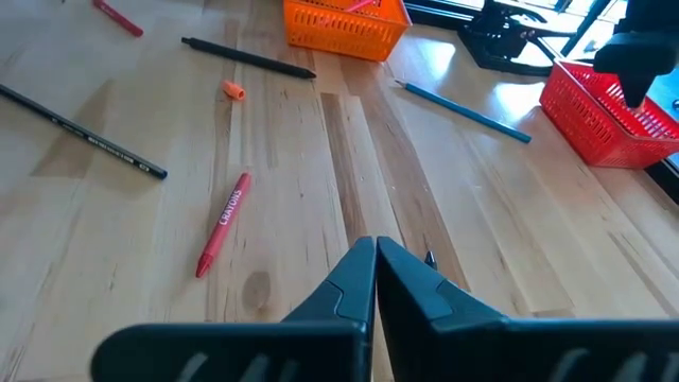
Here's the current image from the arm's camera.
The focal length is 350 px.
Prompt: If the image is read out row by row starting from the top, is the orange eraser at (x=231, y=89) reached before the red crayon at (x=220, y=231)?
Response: Yes

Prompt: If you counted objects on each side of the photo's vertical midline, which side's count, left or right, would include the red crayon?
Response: Left

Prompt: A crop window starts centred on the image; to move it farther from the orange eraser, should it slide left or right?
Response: Right

